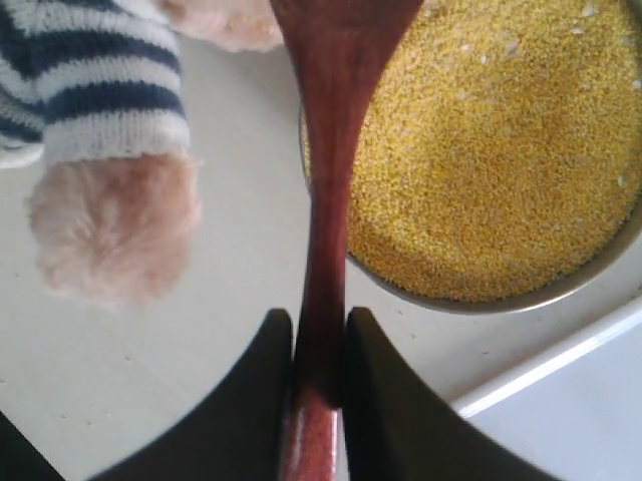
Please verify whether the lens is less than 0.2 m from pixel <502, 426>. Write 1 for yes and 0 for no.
0
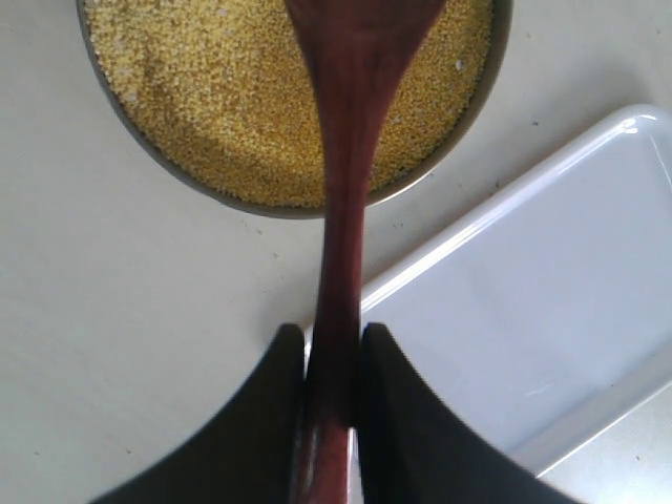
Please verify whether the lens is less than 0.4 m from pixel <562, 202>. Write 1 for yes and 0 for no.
1
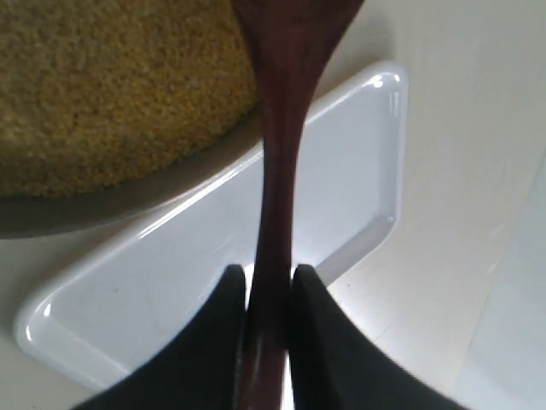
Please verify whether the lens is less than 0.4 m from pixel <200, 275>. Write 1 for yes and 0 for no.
1
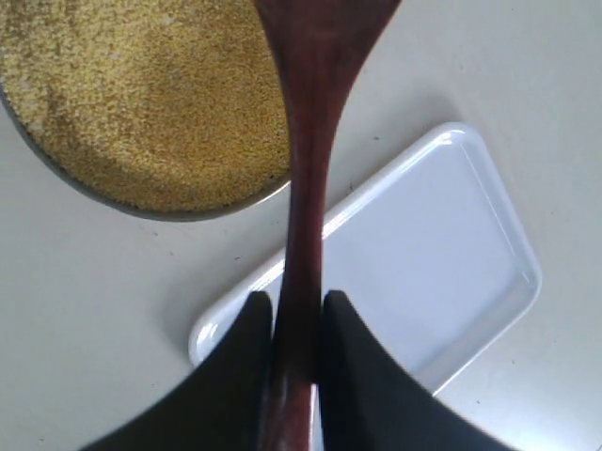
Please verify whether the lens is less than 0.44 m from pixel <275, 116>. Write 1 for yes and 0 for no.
1
